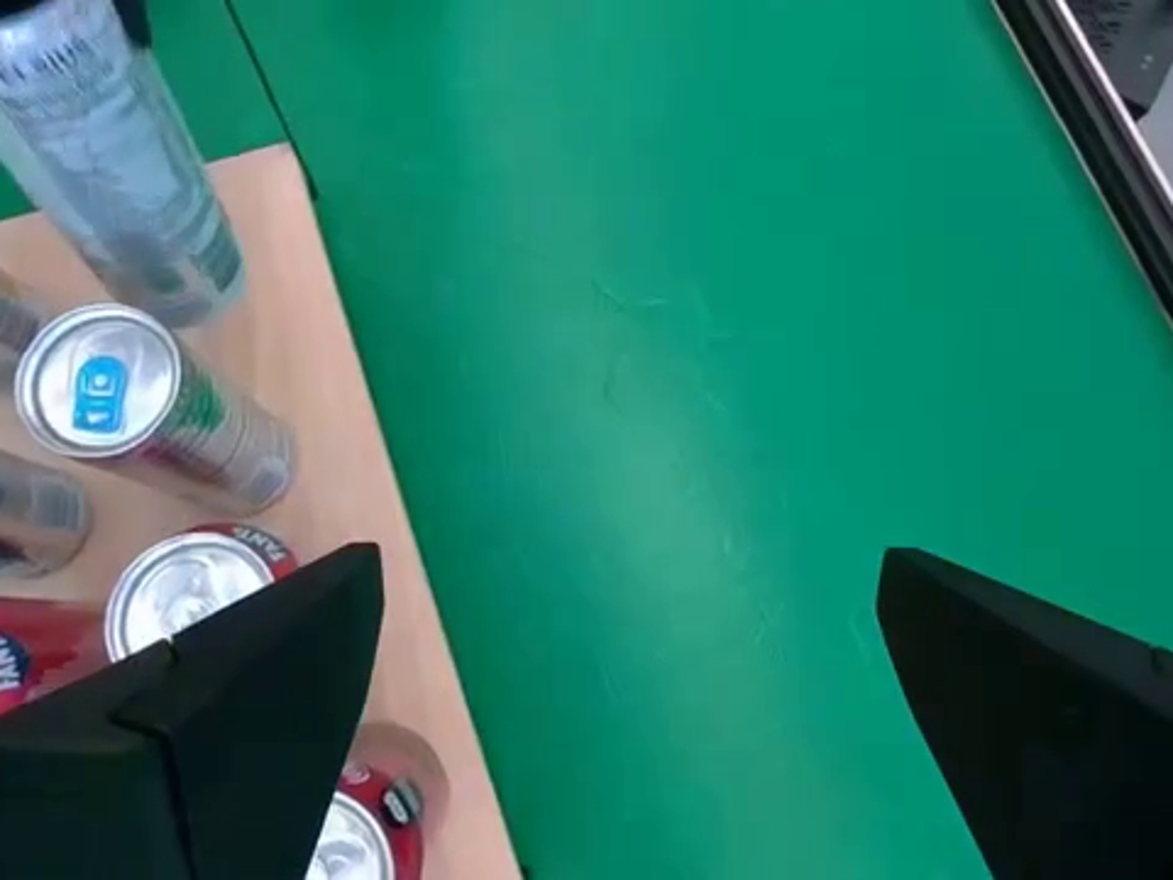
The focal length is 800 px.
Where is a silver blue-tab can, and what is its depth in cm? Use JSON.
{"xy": [54, 86], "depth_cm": 22.5}
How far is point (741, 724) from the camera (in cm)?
40.3
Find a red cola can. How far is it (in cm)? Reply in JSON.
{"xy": [223, 561], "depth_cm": 25.5}
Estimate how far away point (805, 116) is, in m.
0.498
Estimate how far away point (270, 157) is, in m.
0.432
